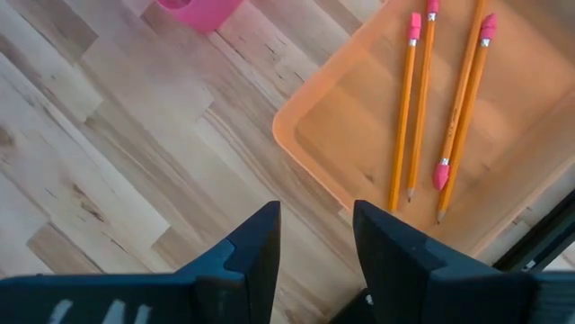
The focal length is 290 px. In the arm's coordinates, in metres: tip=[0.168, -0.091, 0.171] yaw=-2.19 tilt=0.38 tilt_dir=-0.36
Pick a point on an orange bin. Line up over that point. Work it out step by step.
Orange bin: pixel (336, 120)
Spot straight below the gripper: (322, 182)
Offset right in the picture ≈ 0.014 m
Offset up in the picture ≈ 0.061 m
Picture right, in the arm's axes = (cos(yaw), sin(yaw)) = (cos(-2.19), sin(-2.19)) = (-0.580, -0.814)
Picture up, in the arm's axes = (-sin(yaw), cos(yaw)) = (0.814, -0.580)
Move = offset right · picture right + offset up · picture up = 0.014 · (-0.580, -0.814) + 0.061 · (0.814, -0.580) = (0.042, -0.047) m
Goal = tip + move = (0.168, -0.091) + (0.042, -0.047) = (0.210, -0.138) m
Distance to move = √(0.042² + (-0.047)²) = 0.063 m
Lined up to begin with (within 0.02 m)? 0.063 ≥ 0.02, so no
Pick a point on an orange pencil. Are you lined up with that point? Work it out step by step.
Orange pencil: pixel (424, 73)
Spot straight below the gripper: (322, 182)
Offset right in the picture ≈ 0.098 m
Offset up in the picture ≈ 0.105 m
Picture right, in the arm's axes = (cos(yaw), sin(yaw)) = (cos(-2.19), sin(-2.19)) = (-0.580, -0.814)
Picture up, in the arm's axes = (-sin(yaw), cos(yaw)) = (0.814, -0.580)
Move = offset right · picture right + offset up · picture up = 0.098 · (-0.580, -0.814) + 0.105 · (0.814, -0.580) = (0.029, -0.141) m
Goal = tip + move = (0.168, -0.091) + (0.029, -0.141) = (0.197, -0.232) m
Distance to move = √(0.029² + (-0.141)²) = 0.144 m
Lined up (within 0.02 m)? 0.144 ≥ 0.02, so no
